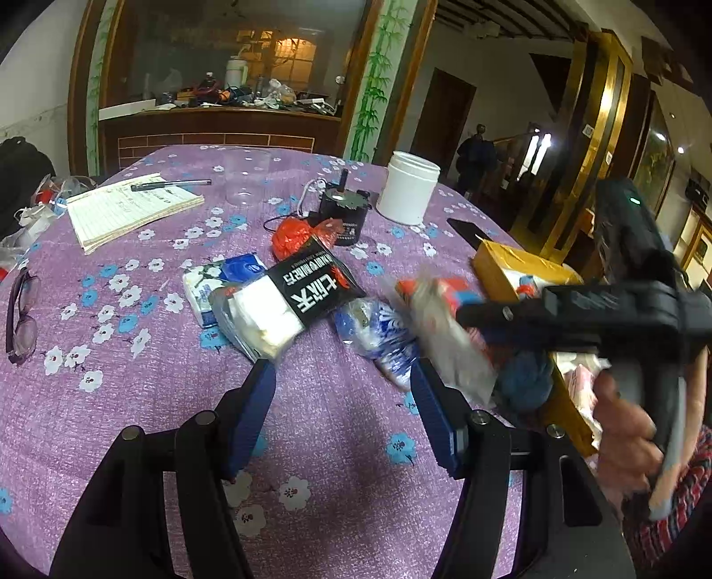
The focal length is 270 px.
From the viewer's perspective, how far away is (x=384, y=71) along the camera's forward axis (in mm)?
1034

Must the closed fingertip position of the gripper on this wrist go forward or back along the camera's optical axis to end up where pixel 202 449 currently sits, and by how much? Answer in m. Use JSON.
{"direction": "back", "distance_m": 0.071}

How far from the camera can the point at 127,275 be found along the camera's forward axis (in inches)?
8.15

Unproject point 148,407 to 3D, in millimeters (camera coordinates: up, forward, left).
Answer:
(-71, 128, 119)

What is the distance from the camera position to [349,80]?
38.79 inches

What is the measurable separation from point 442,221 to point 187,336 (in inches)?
18.94

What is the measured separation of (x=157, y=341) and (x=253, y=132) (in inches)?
44.07

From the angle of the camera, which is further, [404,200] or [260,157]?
[404,200]

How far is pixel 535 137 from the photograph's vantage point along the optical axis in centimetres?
268.2

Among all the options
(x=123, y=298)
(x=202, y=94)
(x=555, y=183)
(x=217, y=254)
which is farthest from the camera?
(x=555, y=183)

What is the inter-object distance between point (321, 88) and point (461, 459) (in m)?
1.416

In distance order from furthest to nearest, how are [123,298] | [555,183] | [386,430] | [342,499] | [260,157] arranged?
[555,183] > [260,157] > [123,298] > [386,430] > [342,499]

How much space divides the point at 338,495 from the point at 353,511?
0.013m

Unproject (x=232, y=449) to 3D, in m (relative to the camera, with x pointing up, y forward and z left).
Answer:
(-0.045, 0.065, 0.031)

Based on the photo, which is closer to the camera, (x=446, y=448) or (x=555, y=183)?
(x=446, y=448)

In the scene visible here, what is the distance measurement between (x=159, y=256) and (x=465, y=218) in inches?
22.66

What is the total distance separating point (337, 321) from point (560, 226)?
7.513 feet

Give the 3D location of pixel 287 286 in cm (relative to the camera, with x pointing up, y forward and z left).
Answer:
(0.4, 18.2, 3.6)

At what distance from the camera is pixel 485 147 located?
99.34 inches

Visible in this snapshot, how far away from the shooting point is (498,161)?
2.859 m

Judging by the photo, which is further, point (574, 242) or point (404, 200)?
point (574, 242)

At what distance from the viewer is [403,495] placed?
12.6 cm

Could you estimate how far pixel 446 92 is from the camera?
3670mm

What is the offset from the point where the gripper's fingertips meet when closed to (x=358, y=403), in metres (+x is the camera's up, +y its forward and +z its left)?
(-0.039, 0.042, -0.011)

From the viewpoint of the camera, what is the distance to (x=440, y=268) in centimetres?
33.9

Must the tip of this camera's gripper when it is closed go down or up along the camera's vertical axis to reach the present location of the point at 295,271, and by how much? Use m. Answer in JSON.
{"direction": "up", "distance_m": 0.050}

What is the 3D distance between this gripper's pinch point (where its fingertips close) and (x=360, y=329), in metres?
0.072
